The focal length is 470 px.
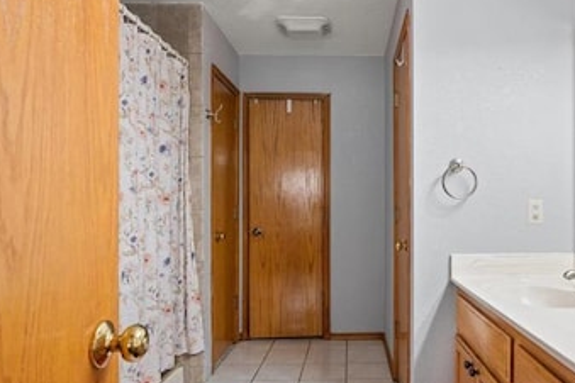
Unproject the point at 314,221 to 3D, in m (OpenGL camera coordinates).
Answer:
(0.25, -0.27, -4.11)

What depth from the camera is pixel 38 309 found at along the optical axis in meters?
0.60

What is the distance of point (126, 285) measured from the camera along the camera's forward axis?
2297 mm

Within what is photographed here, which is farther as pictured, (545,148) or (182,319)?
(182,319)

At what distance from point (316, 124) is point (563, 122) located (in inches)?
92.7

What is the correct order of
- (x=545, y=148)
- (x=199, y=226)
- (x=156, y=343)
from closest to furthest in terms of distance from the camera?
(x=545, y=148)
(x=156, y=343)
(x=199, y=226)

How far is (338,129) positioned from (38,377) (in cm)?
371

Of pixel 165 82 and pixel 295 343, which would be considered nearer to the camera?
pixel 165 82

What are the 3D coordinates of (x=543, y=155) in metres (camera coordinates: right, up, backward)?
(1.17, 0.17, -2.05)

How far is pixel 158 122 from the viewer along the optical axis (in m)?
2.76

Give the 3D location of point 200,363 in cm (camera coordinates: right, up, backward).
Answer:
(-53, -110, -303)

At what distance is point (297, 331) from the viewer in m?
4.03

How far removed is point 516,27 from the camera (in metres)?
2.12

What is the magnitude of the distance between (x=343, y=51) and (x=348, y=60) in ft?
0.41

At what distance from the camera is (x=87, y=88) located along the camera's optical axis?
0.74 meters

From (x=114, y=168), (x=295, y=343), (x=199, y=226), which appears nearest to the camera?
(x=114, y=168)

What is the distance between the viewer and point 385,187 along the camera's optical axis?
382 cm

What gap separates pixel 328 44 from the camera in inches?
154

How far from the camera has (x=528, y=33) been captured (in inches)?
83.0

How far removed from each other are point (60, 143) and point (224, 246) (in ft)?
10.2

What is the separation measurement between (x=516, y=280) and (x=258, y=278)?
256 cm

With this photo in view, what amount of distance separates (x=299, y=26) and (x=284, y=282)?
79.1 inches

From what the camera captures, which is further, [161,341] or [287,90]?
[287,90]
